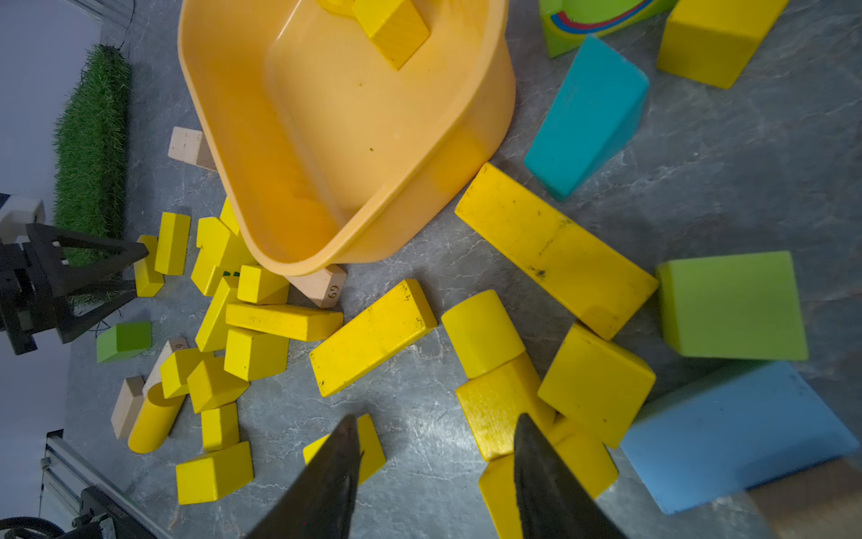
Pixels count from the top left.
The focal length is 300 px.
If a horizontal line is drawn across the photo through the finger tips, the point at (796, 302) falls above it.
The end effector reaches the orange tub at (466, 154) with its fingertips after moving 0.5 inches to the right, 2.7 inches up and 3.1 inches forward.
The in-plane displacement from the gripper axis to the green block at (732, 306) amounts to 3.7 inches to the right and 1.3 inches up.
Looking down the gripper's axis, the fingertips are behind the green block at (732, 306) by 0.7 inches.
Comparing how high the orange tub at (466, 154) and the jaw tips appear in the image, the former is higher.
